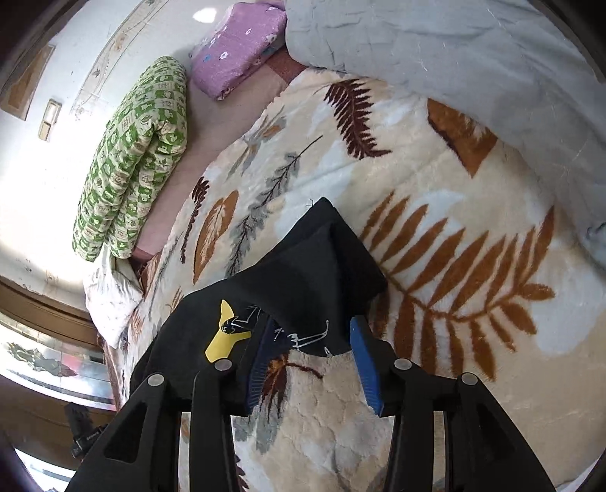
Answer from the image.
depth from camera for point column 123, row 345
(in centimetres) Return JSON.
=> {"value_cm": 64.1}
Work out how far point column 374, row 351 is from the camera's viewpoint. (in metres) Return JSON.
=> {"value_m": 0.085}
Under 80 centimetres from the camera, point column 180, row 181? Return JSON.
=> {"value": true}
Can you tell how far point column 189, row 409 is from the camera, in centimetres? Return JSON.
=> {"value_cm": 6.3}
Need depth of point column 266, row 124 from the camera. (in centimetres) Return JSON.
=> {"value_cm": 39.9}
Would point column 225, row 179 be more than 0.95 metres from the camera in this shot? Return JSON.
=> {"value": false}
